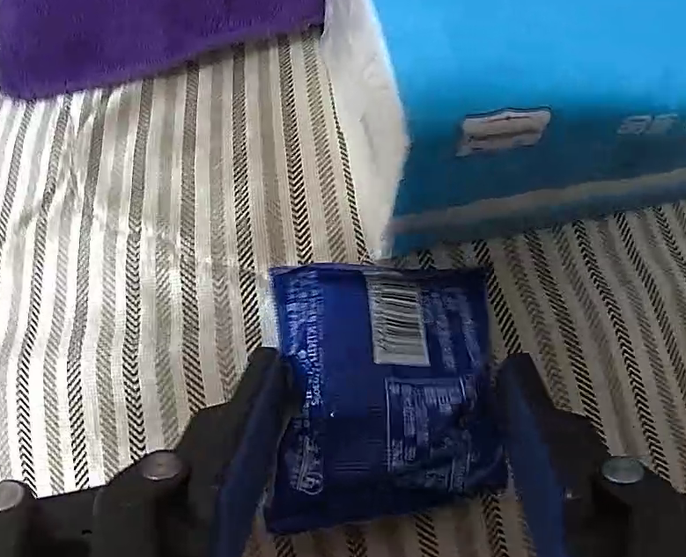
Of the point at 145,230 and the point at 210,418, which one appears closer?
the point at 210,418

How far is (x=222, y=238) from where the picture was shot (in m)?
0.145

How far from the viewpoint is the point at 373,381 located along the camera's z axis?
0.111m

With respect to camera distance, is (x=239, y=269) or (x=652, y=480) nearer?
(x=652, y=480)

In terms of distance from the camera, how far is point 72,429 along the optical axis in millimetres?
122

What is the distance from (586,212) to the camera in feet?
0.465

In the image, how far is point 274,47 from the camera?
0.175 m

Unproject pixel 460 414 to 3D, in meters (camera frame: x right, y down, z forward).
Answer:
(0.024, 0.029, 0.110)

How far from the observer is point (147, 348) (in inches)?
5.18

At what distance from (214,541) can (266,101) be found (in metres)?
0.133

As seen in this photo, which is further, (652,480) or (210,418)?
(210,418)

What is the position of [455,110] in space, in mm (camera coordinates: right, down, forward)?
(20, -30, 92)

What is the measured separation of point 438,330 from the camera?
0.121m

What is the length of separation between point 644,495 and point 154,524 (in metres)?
0.070

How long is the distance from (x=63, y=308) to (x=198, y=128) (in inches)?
2.69

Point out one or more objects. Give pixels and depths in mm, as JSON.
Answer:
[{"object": "blue tissue pack", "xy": [567, 69], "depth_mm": 96}]

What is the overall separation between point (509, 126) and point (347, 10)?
0.186 ft

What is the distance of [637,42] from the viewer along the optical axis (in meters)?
0.099
